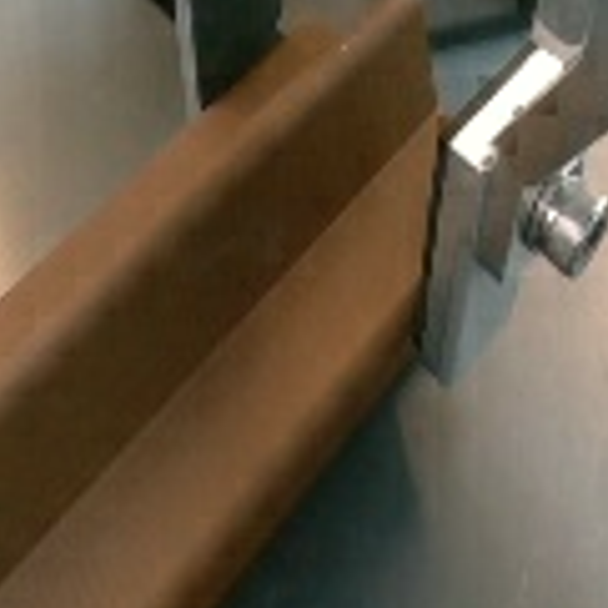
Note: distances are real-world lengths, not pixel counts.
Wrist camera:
The Euclidean distance from point (243, 12) to point (374, 535) measures 0.080 meters.
The camera's distance to point (128, 263) comes out to 0.129 meters.
The distance of point (565, 525) from point (218, 97) is about 0.091 meters.
The depth at point (384, 198) is 0.160 meters.
